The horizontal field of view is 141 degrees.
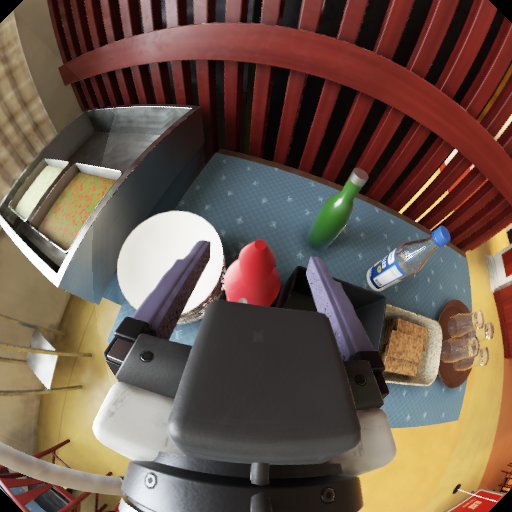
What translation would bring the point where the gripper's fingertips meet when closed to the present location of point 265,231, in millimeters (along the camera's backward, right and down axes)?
(-320, 19, -59)

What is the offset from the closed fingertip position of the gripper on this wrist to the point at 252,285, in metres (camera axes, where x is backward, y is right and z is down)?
(-0.047, -0.007, 0.029)

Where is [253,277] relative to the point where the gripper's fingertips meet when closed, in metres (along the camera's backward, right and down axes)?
(-0.029, -0.005, 0.019)

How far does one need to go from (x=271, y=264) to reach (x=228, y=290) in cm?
8.5

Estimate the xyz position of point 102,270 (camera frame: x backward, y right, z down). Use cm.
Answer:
(-35.9, -32.6, 3.1)

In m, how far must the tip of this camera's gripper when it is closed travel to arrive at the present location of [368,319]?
0.30

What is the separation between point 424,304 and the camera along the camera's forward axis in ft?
1.44

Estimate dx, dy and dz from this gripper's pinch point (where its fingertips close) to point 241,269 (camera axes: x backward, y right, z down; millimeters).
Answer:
(-32, -17, 12)

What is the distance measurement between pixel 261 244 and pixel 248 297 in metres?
0.08

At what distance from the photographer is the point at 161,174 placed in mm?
459

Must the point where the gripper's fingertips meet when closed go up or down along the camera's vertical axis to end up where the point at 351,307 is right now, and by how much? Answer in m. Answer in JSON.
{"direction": "down", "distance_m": 0.027}

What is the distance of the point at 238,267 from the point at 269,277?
0.112 ft

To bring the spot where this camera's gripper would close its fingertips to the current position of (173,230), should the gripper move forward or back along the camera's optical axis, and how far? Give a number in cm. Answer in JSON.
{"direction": "forward", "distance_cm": 19.0}

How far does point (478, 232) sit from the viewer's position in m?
0.50

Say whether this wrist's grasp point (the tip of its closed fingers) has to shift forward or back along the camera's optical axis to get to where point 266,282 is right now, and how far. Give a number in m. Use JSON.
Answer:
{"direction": "forward", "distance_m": 0.050}

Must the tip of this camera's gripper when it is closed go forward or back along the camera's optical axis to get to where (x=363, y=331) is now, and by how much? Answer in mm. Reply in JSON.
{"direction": "back", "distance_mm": 80}

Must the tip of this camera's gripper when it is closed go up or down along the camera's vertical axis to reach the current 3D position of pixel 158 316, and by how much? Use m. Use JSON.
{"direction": "down", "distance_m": 0.025}

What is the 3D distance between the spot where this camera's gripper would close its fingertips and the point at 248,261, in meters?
0.02

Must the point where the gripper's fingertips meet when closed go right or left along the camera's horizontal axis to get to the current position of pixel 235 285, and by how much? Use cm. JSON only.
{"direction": "left", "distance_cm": 2.6}

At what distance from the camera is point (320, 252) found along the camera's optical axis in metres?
0.48
